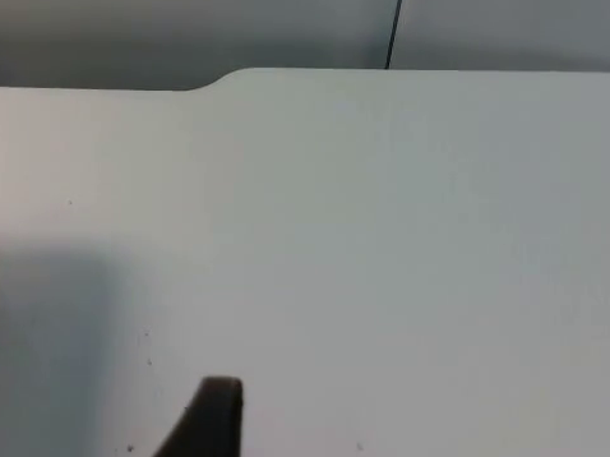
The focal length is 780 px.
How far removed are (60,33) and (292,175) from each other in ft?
0.839

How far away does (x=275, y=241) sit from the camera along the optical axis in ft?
1.721

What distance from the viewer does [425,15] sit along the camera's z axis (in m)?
0.648

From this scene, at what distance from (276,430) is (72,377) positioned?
12.6 centimetres

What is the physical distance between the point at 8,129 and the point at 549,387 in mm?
415

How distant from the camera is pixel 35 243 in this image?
51.6cm

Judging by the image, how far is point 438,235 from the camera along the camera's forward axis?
53.4cm

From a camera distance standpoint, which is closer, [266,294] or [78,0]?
[266,294]

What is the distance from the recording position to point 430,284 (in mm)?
511

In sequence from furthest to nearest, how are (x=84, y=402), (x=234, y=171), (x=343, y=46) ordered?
1. (x=343, y=46)
2. (x=234, y=171)
3. (x=84, y=402)

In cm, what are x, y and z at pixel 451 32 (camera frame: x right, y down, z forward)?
(12.3, -16.5, 66.4)

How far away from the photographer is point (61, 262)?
0.508 meters

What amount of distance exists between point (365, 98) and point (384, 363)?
0.229 metres

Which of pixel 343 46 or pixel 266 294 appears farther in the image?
pixel 343 46

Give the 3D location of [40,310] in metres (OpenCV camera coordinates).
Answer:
(-0.167, 0.052, 0.486)

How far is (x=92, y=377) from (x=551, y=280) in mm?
299

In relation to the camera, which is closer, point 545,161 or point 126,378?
point 126,378

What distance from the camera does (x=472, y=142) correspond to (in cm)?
59.0

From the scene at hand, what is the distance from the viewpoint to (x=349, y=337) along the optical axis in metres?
0.484

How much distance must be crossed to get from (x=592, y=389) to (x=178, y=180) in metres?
0.303

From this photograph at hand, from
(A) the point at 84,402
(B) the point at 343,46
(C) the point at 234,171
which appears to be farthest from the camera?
(B) the point at 343,46

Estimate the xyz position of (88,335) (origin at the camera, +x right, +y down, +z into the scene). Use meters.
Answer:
(-0.134, 0.066, 0.478)

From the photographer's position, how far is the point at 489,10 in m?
0.646
